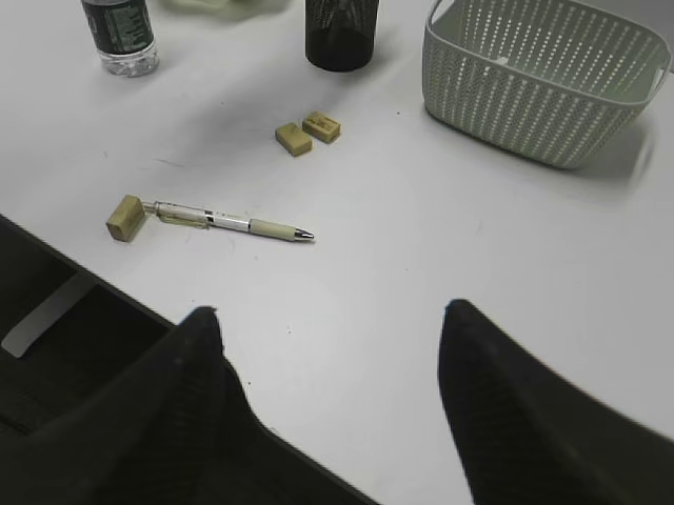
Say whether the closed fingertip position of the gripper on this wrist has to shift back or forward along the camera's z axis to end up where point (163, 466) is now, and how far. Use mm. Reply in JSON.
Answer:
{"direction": "back", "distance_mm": 39}

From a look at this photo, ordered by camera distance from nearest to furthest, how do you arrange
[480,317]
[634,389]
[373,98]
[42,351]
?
[480,317], [634,389], [373,98], [42,351]

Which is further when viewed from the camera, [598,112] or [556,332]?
[598,112]

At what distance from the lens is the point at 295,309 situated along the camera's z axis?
1.273 feet

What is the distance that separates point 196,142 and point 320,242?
16.7cm

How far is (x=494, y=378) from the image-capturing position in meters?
0.09

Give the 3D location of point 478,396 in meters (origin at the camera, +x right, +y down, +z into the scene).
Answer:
(0.026, 0.030, 0.096)

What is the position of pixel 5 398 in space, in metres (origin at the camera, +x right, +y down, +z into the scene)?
(-0.730, 0.363, 1.140)

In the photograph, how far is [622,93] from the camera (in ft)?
1.71

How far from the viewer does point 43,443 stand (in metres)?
0.07

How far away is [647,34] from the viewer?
489 millimetres

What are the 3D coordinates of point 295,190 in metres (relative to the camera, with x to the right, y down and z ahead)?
(-0.039, -0.037, 0.462)

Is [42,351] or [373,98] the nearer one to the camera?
[373,98]

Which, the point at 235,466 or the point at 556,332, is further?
the point at 235,466

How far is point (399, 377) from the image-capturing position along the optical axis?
359 mm

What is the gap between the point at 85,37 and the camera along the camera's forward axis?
1.923 feet

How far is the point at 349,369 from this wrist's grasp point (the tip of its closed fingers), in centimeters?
25.0

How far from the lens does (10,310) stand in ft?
4.17

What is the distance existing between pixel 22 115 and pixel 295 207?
289mm

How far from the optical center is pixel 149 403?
0.08 metres

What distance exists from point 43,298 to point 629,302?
130.8 cm

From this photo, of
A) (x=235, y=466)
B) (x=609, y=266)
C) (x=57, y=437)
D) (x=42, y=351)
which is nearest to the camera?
(x=57, y=437)

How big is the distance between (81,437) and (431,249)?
37.5 cm

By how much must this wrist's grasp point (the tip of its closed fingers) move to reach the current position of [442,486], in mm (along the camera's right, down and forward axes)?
(64, 130, 198)

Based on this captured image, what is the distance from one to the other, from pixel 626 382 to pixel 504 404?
1.114ft

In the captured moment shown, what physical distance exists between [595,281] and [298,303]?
0.780 feet

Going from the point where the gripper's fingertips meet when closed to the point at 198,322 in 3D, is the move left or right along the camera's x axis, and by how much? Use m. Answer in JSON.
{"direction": "left", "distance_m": 0.028}
